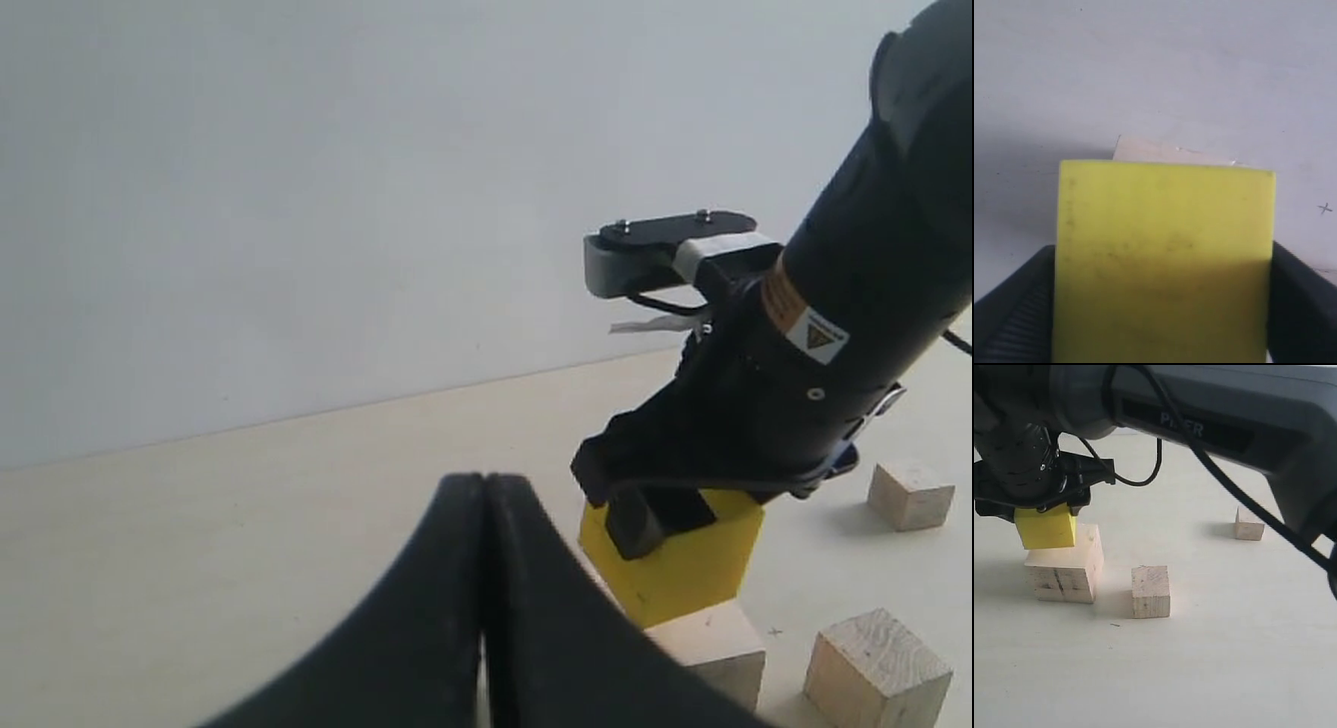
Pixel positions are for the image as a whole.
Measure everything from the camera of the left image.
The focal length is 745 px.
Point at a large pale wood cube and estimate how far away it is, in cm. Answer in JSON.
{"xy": [714, 644], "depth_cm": 39.8}
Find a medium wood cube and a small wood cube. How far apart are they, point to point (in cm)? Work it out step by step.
Medium wood cube: pixel (879, 668), depth ≈ 40.7 cm
Small wood cube: pixel (912, 495), depth ≈ 56.4 cm
Offset across the image ≈ 12.2 cm
Depth offset = 56.4 − 40.7 = 15.7 cm
Distance = √(offset across the image² + depth offset²) = √(12.2² + 15.7²) = 19.9 cm
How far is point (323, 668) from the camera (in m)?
0.066
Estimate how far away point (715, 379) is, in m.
0.303
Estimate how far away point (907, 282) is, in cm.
24.2
